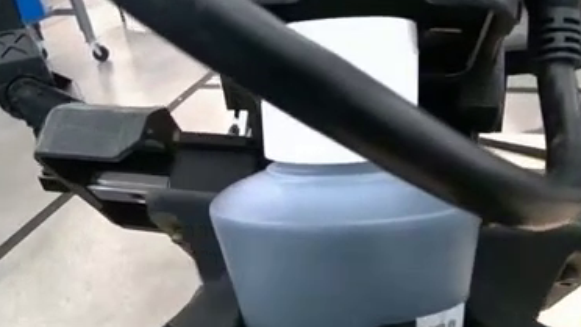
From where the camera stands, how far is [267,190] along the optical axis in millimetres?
79

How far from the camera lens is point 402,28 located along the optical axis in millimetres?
78

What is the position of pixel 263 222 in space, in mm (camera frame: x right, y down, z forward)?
(-4, 9, 74)

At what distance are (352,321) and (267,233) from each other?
0.018 meters

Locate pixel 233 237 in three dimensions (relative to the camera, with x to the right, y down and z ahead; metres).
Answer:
(-0.009, 0.011, 0.078)

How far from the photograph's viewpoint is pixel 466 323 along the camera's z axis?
0.079m

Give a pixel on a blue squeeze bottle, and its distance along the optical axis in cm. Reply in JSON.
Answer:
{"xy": [333, 305], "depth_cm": 7.2}

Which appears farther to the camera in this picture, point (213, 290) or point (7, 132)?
point (7, 132)

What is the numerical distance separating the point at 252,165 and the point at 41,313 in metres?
1.623

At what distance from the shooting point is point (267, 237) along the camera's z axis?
74 mm

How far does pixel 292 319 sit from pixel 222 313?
12 millimetres

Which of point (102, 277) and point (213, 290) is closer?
point (213, 290)

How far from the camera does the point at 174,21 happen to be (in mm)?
47

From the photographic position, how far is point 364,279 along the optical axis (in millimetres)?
71

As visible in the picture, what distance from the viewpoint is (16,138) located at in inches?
102.49

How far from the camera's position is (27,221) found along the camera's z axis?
1930 mm

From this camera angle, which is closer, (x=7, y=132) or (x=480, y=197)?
(x=480, y=197)

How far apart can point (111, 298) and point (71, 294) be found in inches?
5.50
